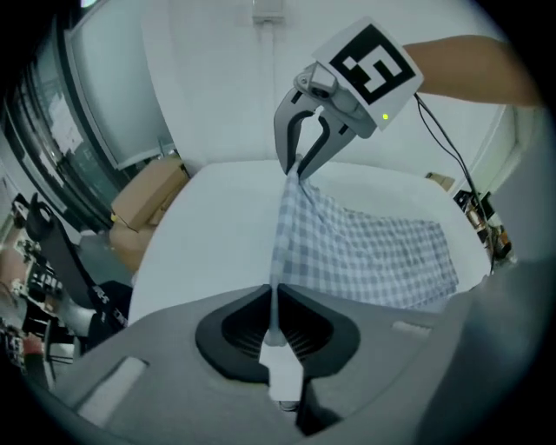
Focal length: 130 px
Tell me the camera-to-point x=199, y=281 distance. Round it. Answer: 8 inches.
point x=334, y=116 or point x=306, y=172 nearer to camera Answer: Point x=334, y=116.
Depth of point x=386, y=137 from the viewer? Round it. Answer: 16 inches.
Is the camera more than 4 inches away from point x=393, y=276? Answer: Yes.
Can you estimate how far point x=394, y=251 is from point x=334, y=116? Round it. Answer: 10 inches.
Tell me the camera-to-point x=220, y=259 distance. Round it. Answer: 9 inches.
